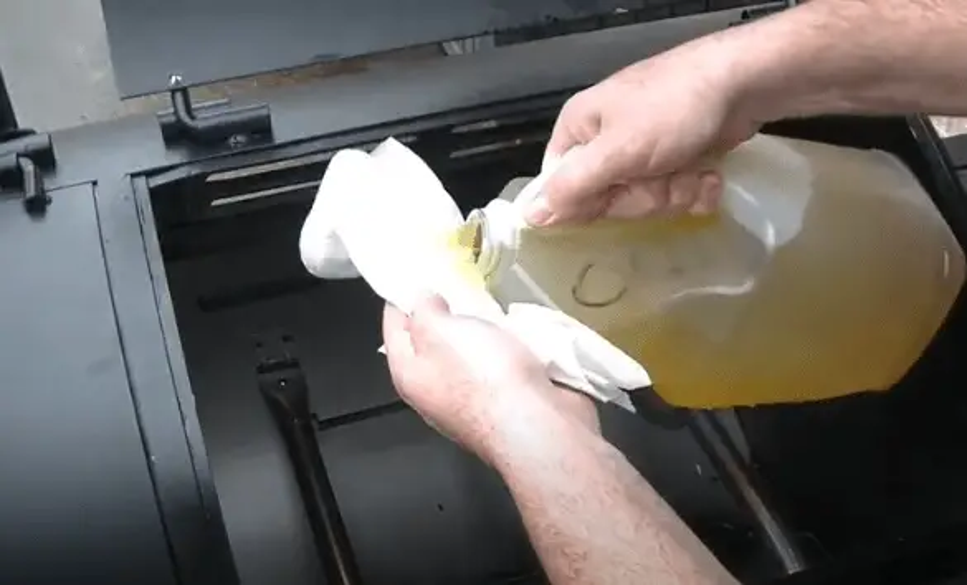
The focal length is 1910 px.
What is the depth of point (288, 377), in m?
1.135
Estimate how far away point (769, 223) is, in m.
1.035
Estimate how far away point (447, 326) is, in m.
0.888
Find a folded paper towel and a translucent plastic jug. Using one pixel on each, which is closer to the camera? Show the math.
Folded paper towel: pixel (415, 261), depth ≈ 94.7 cm
Translucent plastic jug: pixel (749, 275), depth ≈ 104.2 cm
Comparison: 94.7 < 104.2
Closer: folded paper towel
